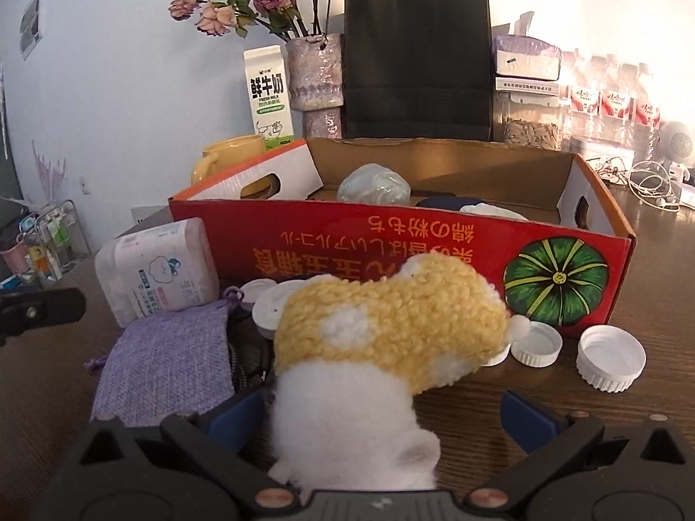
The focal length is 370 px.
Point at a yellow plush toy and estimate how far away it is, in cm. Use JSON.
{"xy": [430, 324], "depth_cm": 13.7}
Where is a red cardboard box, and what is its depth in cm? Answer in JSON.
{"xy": [558, 266], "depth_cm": 17.4}
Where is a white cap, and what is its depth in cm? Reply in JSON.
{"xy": [609, 361], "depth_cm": 16.2}
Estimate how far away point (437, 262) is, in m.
0.15
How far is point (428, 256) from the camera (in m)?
0.16
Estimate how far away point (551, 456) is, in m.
0.07
